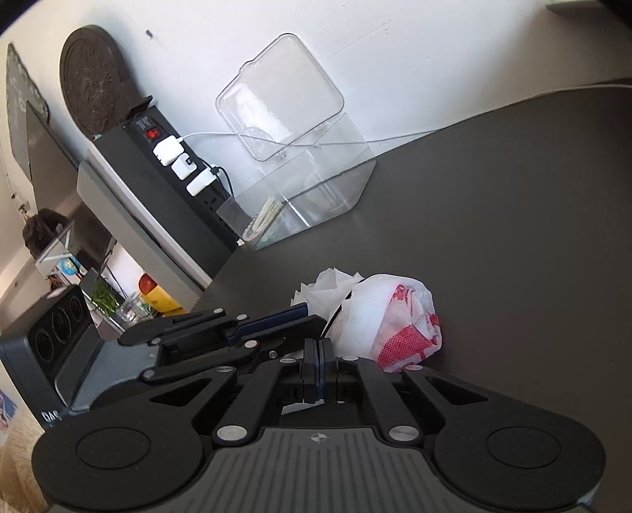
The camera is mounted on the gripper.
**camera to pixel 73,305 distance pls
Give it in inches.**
Approx. 5.7 inches

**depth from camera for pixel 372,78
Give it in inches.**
Approx. 15.6 inches

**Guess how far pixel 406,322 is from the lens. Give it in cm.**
Approx. 14.0 centimeters

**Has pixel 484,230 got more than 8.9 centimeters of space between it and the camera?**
Yes

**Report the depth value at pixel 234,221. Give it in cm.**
Approx. 47.5 centimeters

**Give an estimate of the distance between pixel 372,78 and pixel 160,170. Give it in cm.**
Approx. 47.7 centimeters

